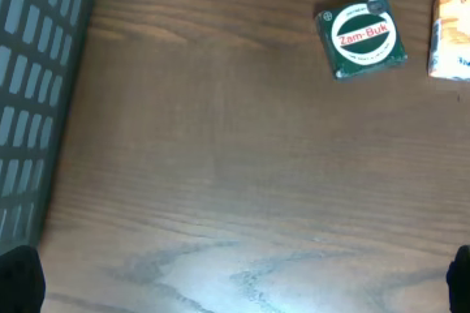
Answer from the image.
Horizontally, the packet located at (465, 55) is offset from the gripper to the right.
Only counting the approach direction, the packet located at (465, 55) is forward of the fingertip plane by 0.279 meters.
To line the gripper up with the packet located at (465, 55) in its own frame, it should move 0.193 meters to the right and 0.036 meters down.
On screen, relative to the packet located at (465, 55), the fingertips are lower.
